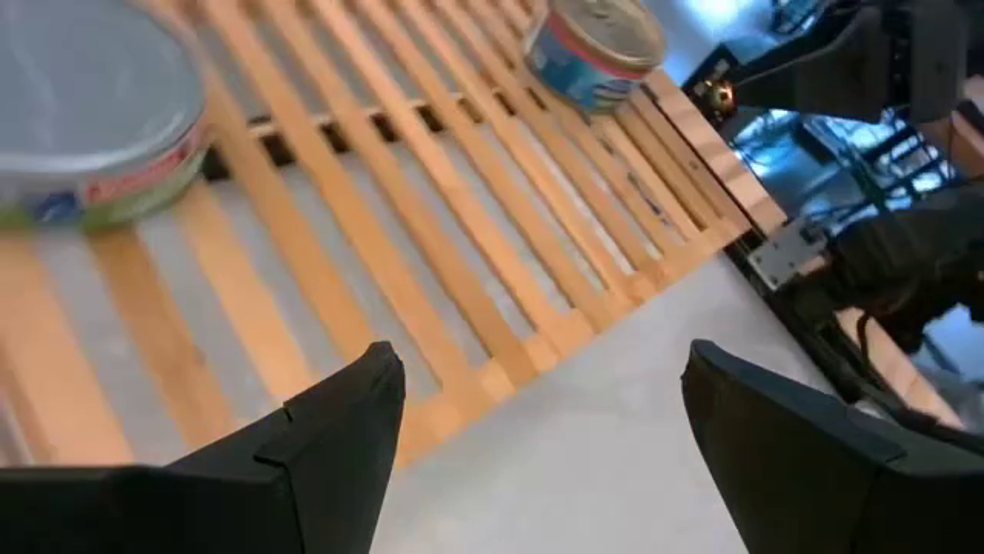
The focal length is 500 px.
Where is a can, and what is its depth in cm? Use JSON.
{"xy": [595, 46], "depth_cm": 29.2}
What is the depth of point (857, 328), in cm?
59.4
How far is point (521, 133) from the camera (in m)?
0.29
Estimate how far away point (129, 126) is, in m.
0.16
